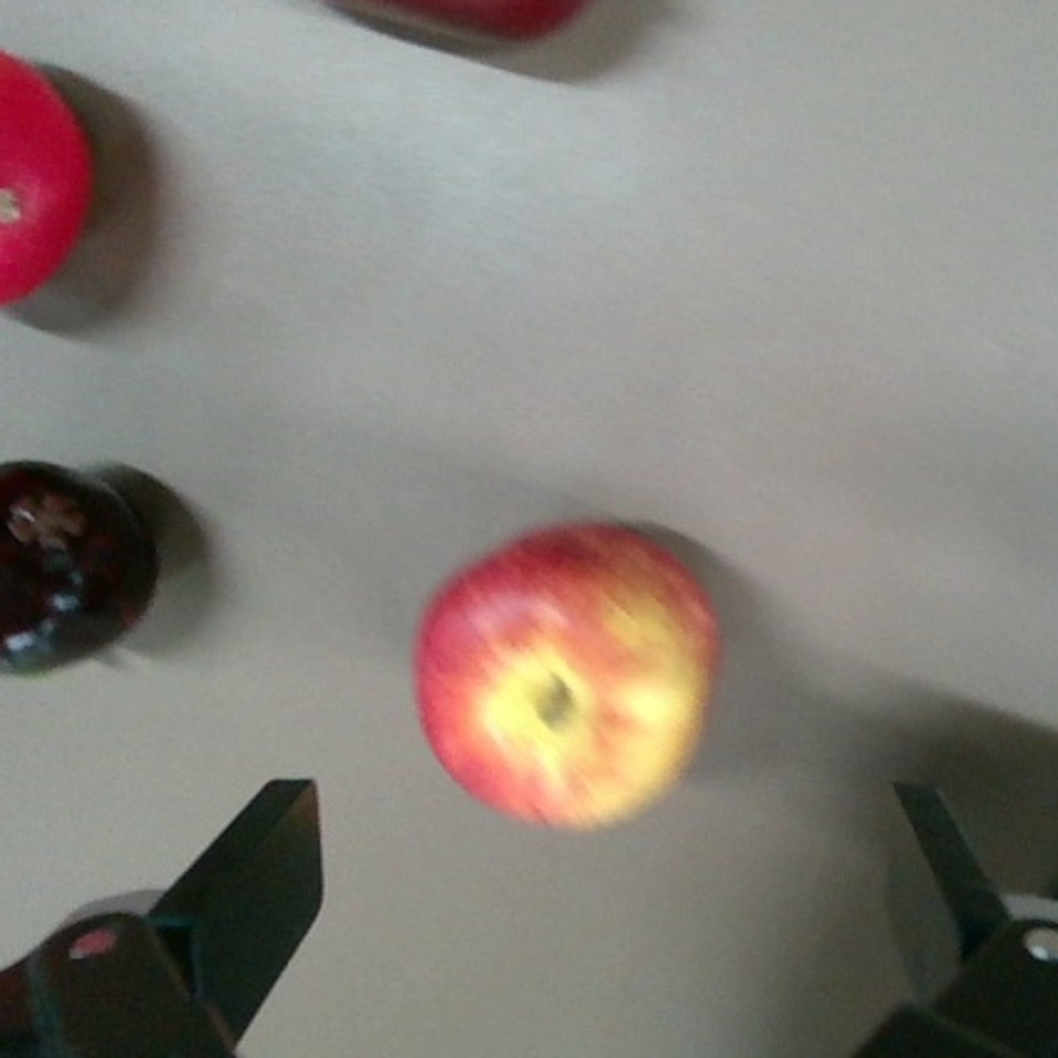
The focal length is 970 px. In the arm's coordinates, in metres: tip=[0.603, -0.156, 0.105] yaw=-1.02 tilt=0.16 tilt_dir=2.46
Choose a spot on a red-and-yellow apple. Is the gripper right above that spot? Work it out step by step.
Red-and-yellow apple: at (567, 674)
Spot straight below the gripper: (654, 716)
Gap right in the picture ≈ -0.019 m
Gap up in the picture ≈ 0.011 m
Picture right, in the arm's axes = (cos(yaw), sin(yaw)) = (cos(-1.02), sin(-1.02)) = (0.523, -0.852)
Picture up, in the arm's axes = (-sin(yaw), cos(yaw)) = (0.852, 0.523)
Move = gap right × picture right + gap up × picture up = -0.019 × (0.523, -0.852) + 0.011 × (0.852, 0.523) = (-0.001, 0.022) m
Goal = tip + move = (0.603, -0.156) + (-0.001, 0.022) = (0.602, -0.134) m
Length of the move = √((-0.001)² + 0.022²) = 0.022 m
Lined up (within 0.02 m)? 0.022 ≥ 0.02, so no
